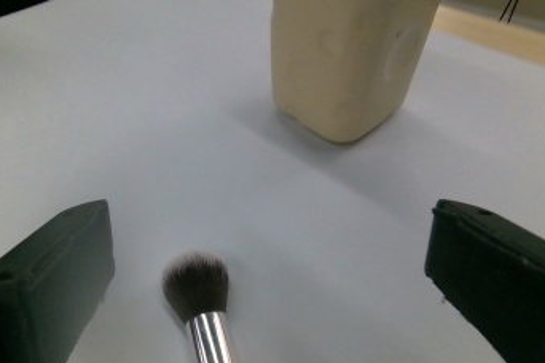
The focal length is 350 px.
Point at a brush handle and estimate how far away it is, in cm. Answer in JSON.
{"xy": [207, 325], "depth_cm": 15.9}
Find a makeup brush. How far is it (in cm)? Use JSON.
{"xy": [195, 282], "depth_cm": 16.8}
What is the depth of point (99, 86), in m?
0.328
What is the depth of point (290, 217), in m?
0.216
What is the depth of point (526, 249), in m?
0.067
